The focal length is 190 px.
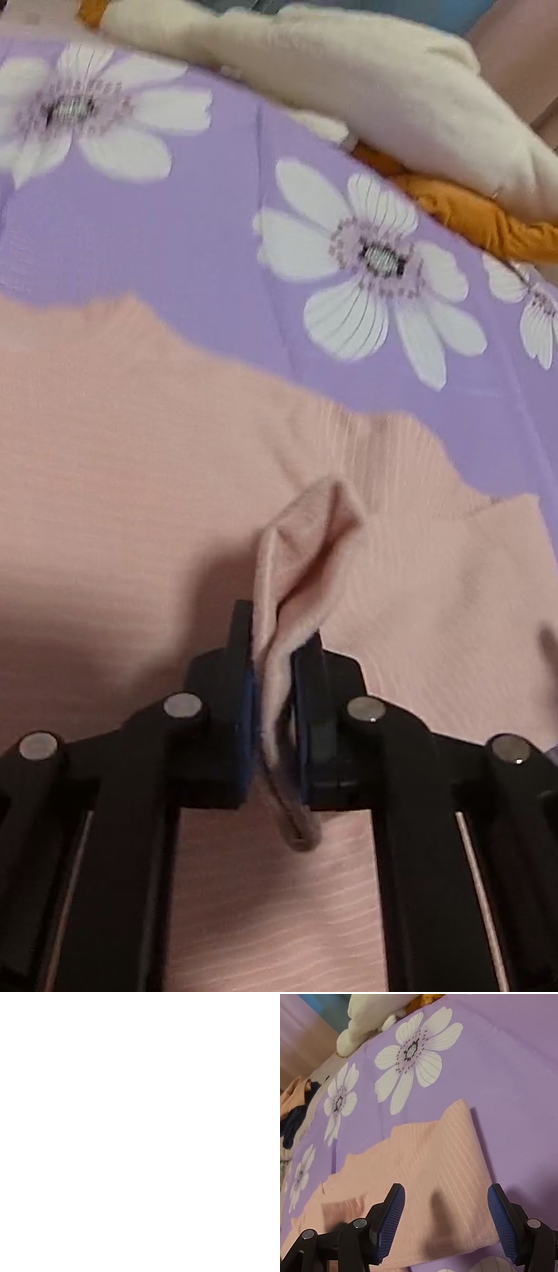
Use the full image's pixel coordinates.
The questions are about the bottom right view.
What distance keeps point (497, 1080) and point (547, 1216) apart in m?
0.158

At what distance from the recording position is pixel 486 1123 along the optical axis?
0.182 metres

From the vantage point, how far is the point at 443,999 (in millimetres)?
371

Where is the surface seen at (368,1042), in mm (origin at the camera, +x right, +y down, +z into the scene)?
(-162, -273, 510)

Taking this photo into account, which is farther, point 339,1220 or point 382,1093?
point 382,1093

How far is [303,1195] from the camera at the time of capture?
471 millimetres

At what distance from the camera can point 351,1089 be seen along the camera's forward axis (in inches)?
19.43

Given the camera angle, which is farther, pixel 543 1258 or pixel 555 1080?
pixel 555 1080

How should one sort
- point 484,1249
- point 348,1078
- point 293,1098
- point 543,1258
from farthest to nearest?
1. point 293,1098
2. point 348,1078
3. point 484,1249
4. point 543,1258

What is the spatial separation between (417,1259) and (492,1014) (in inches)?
14.42

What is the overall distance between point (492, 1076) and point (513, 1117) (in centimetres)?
6.9

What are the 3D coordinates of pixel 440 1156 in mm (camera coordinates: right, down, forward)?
(20, 23, 174)

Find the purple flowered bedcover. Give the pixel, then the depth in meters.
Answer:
(552, 1068), 0.157 meters

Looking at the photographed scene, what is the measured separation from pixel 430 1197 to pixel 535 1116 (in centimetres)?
12.4

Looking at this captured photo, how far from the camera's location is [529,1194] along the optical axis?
12.2 centimetres

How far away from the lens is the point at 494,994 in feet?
0.936

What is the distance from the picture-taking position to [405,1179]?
207 mm

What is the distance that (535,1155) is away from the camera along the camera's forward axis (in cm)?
13.4

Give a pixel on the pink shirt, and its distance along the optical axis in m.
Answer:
(434, 1150), 0.188 m
